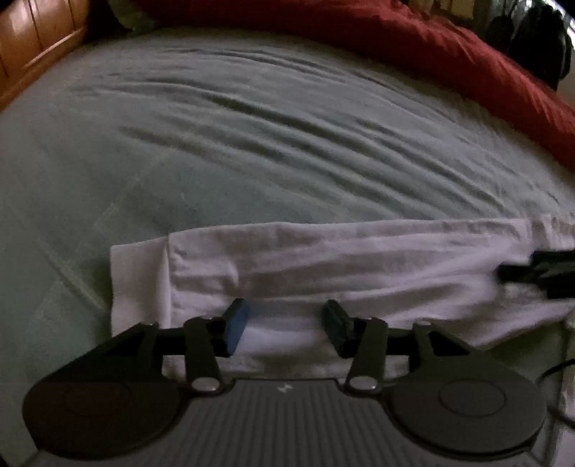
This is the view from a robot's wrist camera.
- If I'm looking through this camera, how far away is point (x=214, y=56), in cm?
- 31.9 centimetres
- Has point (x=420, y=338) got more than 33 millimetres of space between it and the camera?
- yes
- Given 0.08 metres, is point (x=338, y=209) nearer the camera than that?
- no
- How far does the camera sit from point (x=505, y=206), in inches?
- 9.2 inches
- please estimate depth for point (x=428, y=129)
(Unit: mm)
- 279 millimetres
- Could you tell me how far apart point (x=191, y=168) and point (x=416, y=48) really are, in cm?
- 45.3 centimetres
